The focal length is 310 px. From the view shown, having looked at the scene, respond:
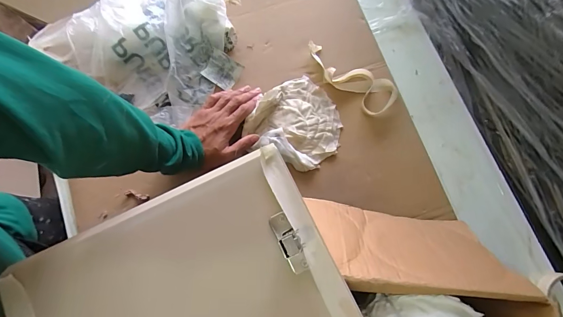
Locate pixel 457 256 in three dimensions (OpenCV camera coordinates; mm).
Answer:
(216, 120, 385)

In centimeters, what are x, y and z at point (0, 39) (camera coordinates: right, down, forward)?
(-20.6, -8.7, 23.0)

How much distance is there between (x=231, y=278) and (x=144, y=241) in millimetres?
95

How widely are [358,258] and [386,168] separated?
23.5 cm

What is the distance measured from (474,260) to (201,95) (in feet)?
1.601

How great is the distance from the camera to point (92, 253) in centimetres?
31.3

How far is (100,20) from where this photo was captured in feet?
1.859

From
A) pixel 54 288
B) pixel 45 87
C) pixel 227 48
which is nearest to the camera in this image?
pixel 45 87

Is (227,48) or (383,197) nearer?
(383,197)

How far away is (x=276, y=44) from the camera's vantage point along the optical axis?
60.1cm

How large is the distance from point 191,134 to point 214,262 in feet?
0.892

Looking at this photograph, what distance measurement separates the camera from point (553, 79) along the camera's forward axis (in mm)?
417

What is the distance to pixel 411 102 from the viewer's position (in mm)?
595

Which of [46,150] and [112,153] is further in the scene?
[112,153]

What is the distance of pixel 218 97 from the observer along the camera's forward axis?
0.556m

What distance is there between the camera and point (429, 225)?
46.5 centimetres

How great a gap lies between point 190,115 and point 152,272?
1.055 feet

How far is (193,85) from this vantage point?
58.2cm

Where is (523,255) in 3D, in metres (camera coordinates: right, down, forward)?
(0.410, 0.164, 0.532)

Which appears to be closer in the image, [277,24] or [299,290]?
[299,290]

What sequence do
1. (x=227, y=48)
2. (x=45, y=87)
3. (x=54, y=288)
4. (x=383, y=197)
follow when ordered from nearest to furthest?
(x=45, y=87)
(x=54, y=288)
(x=383, y=197)
(x=227, y=48)

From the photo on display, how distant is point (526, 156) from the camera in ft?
1.868

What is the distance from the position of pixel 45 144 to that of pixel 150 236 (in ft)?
0.403
